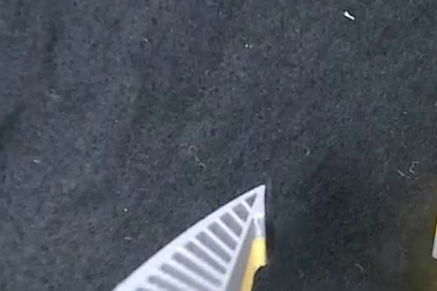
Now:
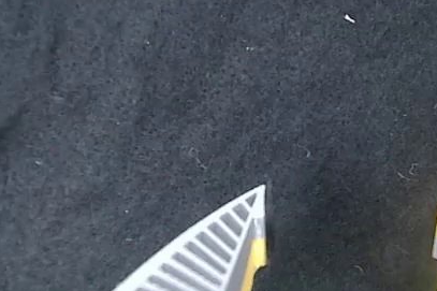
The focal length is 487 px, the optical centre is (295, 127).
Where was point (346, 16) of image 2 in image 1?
[345, 13]
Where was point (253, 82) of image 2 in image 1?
[253, 79]
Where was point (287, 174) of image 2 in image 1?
[286, 172]
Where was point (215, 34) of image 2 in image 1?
[213, 32]
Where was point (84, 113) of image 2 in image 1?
[82, 111]
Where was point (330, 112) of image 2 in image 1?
[329, 109]
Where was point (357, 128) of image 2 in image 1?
[356, 126]
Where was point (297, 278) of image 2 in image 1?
[297, 277]
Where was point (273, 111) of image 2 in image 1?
[272, 108]
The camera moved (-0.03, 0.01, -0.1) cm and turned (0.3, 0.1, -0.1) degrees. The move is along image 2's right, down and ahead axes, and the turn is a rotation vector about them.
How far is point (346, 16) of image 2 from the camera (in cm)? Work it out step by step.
Match in image 1: (345, 13)
Lens distortion: small
Corrected for the turn = (345, 13) rotated by (-0.3, -0.1, 0.1) degrees = (344, 16)
Parallax in x = 344 - 346 = -2 px, too small to triangulate
Depth ≈ 14.9 cm
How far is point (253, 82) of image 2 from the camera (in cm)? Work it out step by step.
Match in image 1: (253, 79)
Lens distortion: small
Corrected for the turn = (253, 79) rotated by (-0.3, -0.1, 0.1) degrees = (252, 81)
Parallax in x = 252 - 253 = -1 px, too small to triangulate
Depth ≈ 14.8 cm
